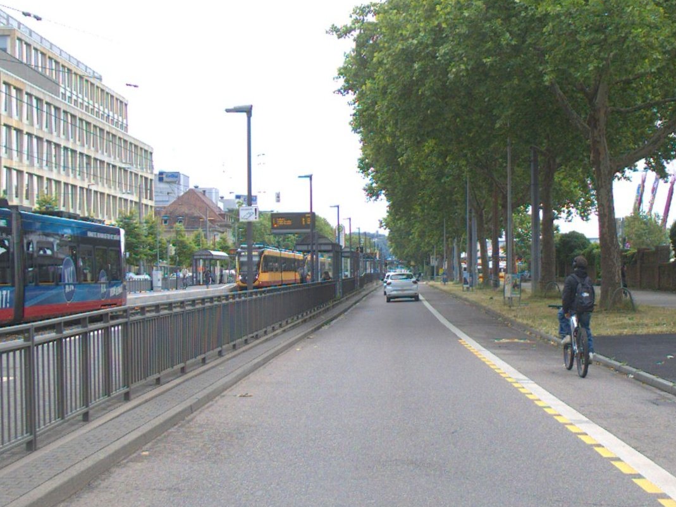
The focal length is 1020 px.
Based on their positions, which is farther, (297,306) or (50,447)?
(297,306)

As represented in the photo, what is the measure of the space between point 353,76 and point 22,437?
83.9ft

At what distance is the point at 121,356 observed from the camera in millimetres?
10766

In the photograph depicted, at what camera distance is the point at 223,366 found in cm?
1590

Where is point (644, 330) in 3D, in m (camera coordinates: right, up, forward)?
(7.32, -1.77, 23.98)

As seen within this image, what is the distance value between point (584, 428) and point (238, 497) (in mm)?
4686

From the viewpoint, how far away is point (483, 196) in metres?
75.1

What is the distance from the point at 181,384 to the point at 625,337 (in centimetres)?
1319

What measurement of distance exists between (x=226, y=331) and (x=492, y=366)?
4.62 m

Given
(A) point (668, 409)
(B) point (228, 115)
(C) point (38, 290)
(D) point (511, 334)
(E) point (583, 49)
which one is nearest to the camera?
(A) point (668, 409)

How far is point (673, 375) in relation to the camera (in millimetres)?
15063

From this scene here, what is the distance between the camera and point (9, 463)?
25.6 ft

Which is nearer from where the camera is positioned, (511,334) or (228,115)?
(228,115)

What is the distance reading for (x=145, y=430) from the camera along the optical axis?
375 inches

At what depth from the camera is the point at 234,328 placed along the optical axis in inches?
705

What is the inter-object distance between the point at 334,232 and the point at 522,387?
42279mm

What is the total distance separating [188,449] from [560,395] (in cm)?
628

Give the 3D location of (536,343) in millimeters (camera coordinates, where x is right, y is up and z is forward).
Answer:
(4587, -1989, 23338)

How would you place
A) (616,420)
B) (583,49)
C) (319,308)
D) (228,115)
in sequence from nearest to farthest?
(616,420)
(228,115)
(583,49)
(319,308)

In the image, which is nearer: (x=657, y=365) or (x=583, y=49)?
(x=657, y=365)

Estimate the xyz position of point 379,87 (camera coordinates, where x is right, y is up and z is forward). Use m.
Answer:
(1.42, 5.34, 34.55)

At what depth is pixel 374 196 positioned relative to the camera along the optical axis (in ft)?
194

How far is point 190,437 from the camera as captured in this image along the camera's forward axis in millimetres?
9721
